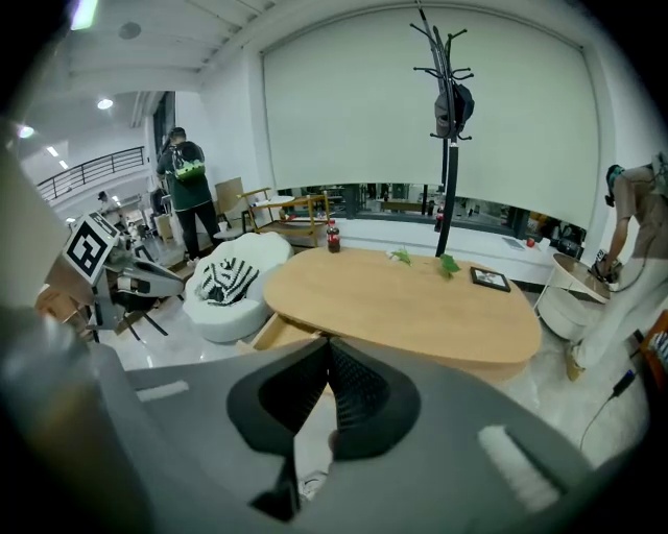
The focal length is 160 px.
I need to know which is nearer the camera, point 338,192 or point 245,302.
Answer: Between point 338,192 and point 245,302, the lens is nearest to point 245,302.
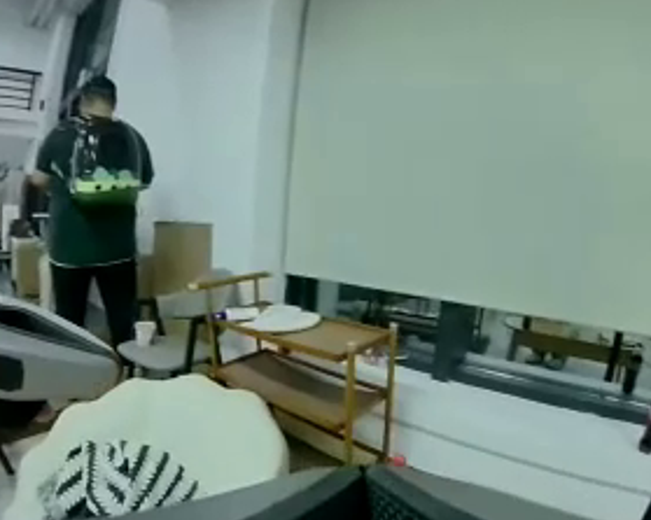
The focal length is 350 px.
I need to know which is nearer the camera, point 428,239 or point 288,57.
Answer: Between point 428,239 and point 288,57, the lens is nearest to point 428,239.
